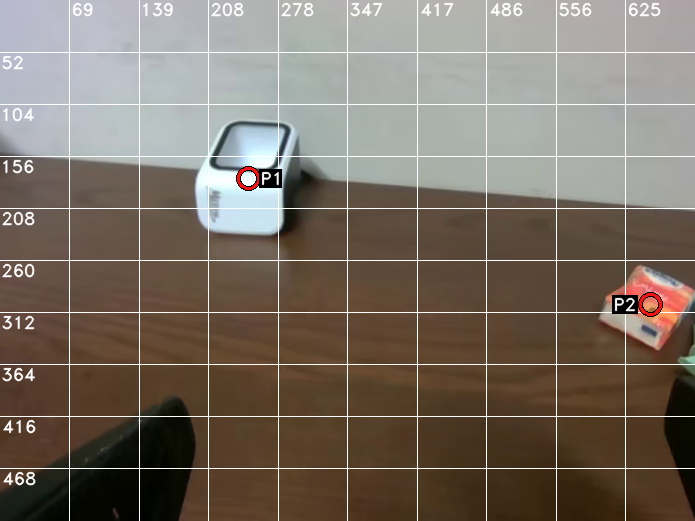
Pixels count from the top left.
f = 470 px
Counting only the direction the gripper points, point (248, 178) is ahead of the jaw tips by 14.4 inches.
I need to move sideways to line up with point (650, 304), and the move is 7.4 inches to the right.
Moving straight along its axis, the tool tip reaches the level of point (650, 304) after 10.3 inches.
